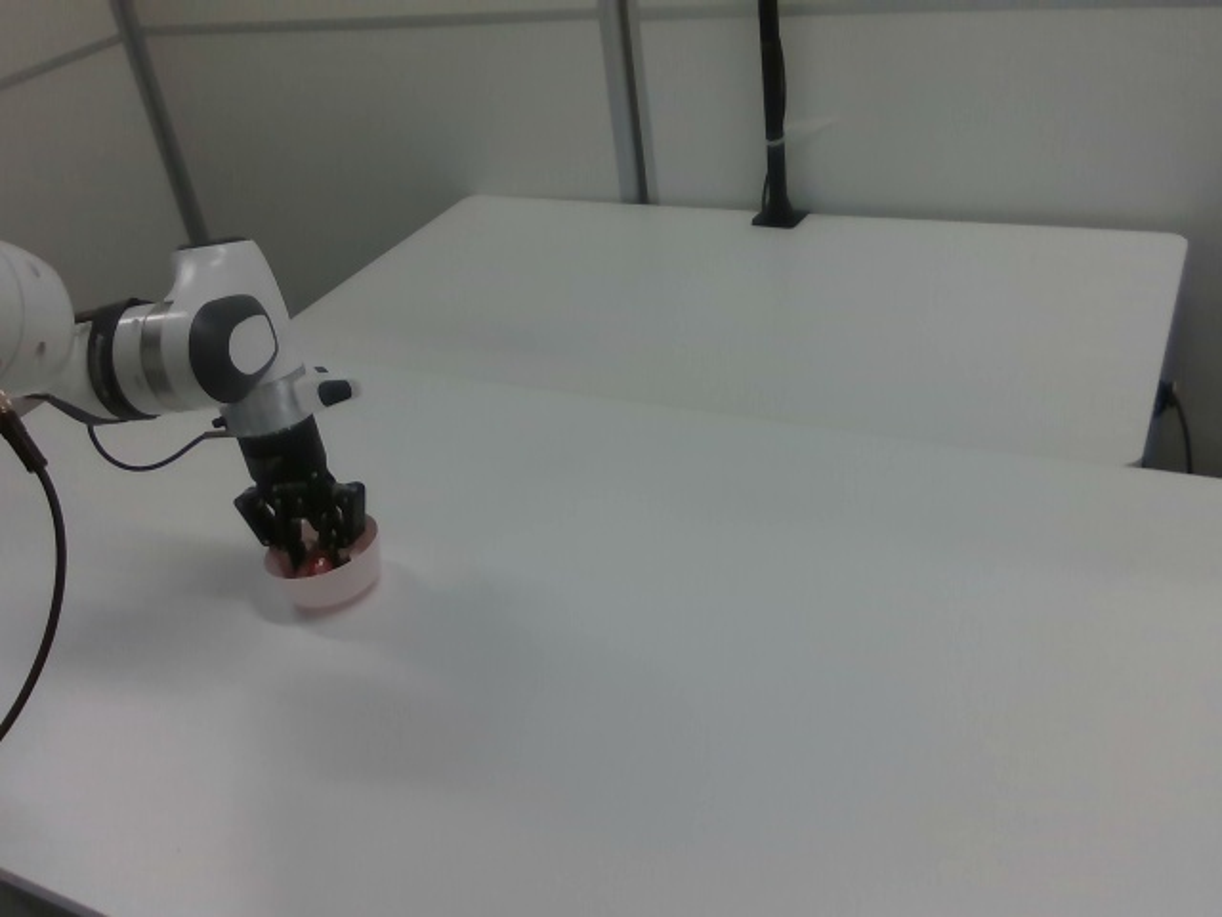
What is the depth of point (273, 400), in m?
1.079
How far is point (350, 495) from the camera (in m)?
1.134
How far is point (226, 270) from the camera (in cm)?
102.2
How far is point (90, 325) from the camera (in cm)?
99.1
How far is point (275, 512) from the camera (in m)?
1.159
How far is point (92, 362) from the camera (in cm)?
97.9
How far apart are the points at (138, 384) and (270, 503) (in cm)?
22.3
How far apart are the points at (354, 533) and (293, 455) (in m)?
0.102
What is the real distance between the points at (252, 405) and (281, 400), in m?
0.026
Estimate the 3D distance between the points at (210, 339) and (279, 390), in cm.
12.2
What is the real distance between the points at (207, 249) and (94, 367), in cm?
14.1
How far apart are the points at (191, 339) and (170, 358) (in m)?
0.024
